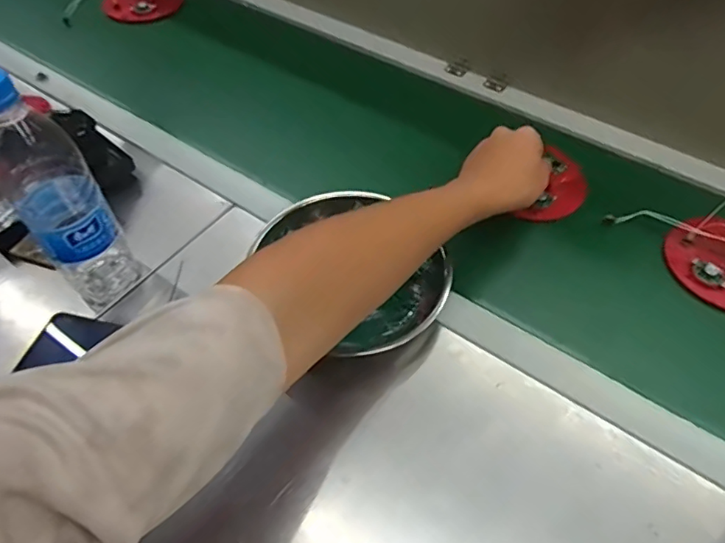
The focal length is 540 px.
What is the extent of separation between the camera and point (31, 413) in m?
0.217

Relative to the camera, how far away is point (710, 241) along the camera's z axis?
0.550 metres

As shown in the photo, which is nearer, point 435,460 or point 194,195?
point 435,460

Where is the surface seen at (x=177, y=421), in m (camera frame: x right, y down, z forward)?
(-0.086, 0.070, 0.251)

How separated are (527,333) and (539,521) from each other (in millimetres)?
170

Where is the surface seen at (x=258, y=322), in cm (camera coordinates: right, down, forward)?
(-5.9, 2.9, 30.5)

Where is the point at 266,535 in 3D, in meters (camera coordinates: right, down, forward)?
(-0.071, 0.196, 0.398)

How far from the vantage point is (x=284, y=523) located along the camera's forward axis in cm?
40.1

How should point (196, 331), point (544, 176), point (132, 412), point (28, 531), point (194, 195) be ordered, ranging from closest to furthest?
point (28, 531), point (132, 412), point (196, 331), point (544, 176), point (194, 195)

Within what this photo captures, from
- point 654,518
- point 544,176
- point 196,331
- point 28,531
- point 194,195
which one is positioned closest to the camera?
point 28,531

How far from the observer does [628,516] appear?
40.0 centimetres

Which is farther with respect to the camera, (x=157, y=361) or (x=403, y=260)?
(x=403, y=260)

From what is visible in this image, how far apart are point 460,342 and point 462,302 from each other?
0.044 m

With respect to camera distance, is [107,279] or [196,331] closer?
[196,331]

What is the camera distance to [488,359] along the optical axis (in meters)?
0.486

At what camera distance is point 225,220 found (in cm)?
59.9

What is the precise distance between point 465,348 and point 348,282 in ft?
0.537

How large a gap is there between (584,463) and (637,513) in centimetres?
4.8

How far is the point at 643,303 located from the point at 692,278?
5.2cm

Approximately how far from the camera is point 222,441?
28.0cm

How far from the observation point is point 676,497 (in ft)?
1.347

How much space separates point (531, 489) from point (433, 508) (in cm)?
7.7

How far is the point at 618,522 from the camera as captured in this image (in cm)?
39.7
